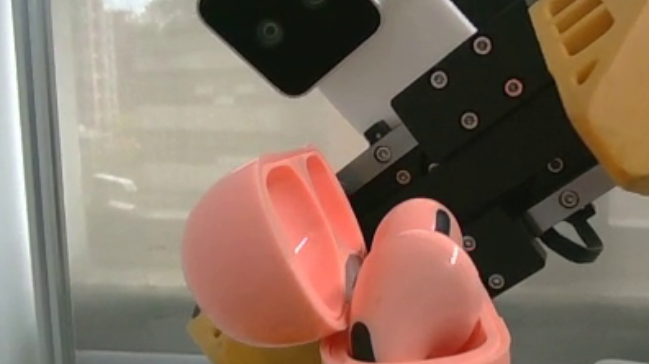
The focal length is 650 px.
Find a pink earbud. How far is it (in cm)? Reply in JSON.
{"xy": [418, 300], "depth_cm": 6.7}
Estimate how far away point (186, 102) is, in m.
0.84
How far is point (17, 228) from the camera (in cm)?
80.5
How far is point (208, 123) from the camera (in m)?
0.84
